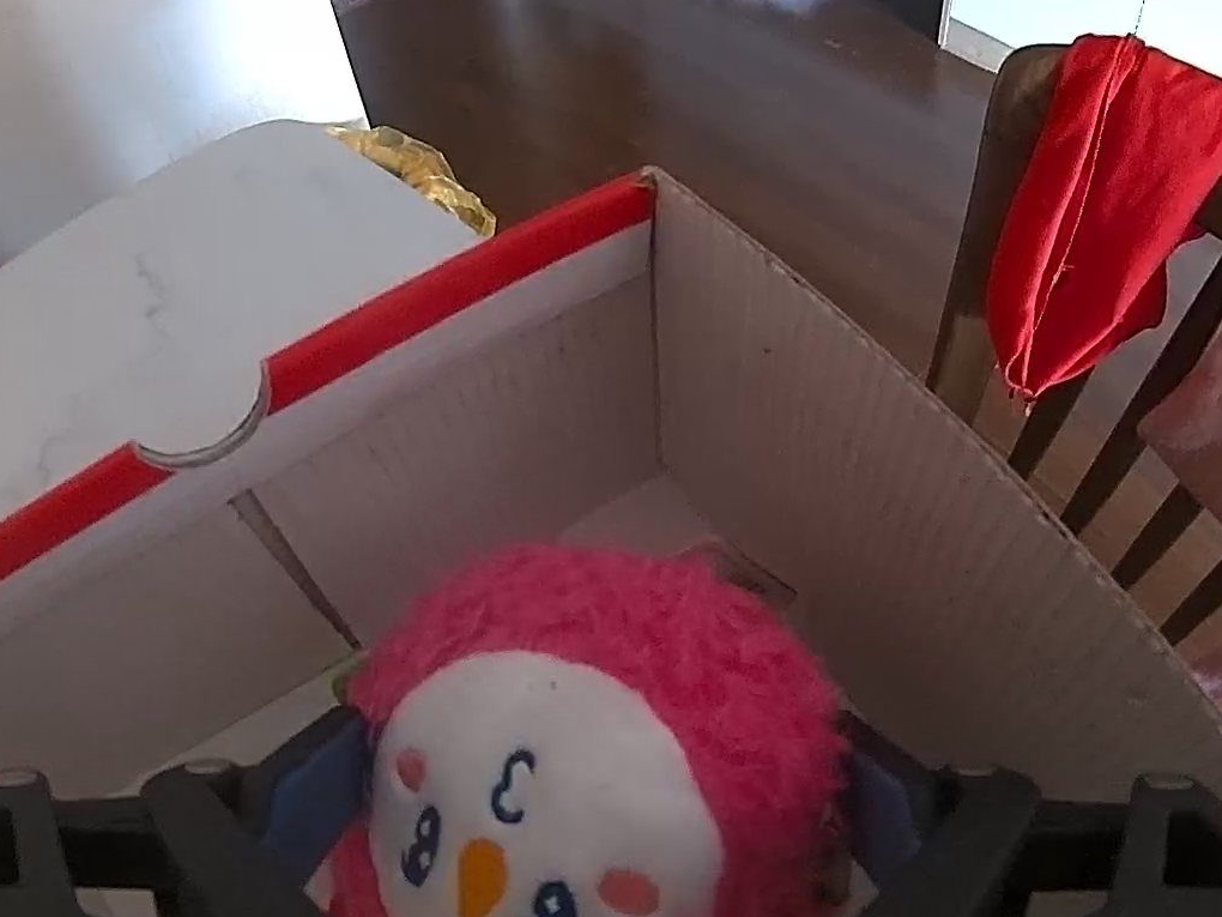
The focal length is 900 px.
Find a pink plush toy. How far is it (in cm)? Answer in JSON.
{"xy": [605, 771], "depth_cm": 10.7}
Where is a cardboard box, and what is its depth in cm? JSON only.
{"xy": [618, 369], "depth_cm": 19.8}
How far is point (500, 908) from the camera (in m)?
0.106
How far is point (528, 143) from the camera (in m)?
1.507
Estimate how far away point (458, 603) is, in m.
0.132
